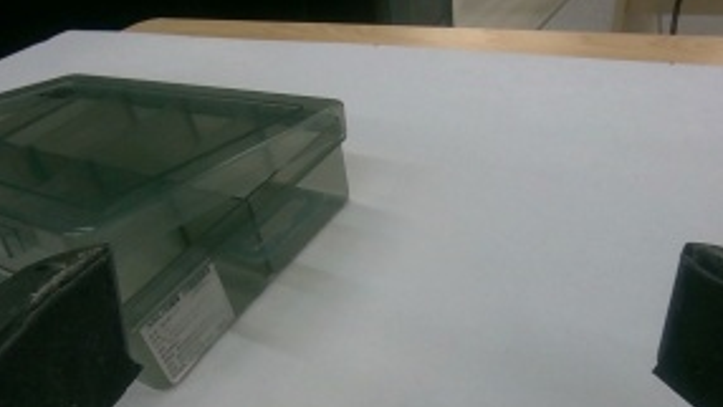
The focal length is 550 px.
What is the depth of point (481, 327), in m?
0.191
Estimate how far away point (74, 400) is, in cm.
7.4
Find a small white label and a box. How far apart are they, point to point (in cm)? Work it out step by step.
Small white label: at (190, 317), depth ≈ 18.9 cm
Box: at (188, 175), depth ≈ 18.8 cm
Gap across the image ≈ 4.9 cm
Depth gap = 18.9 - 18.8 = 0.1 cm
Total distance = sqrt(gap across the image^2 + depth gap^2) = sqrt(4.9^2 + 0.1^2) = 4.9 cm
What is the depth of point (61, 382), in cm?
7.2
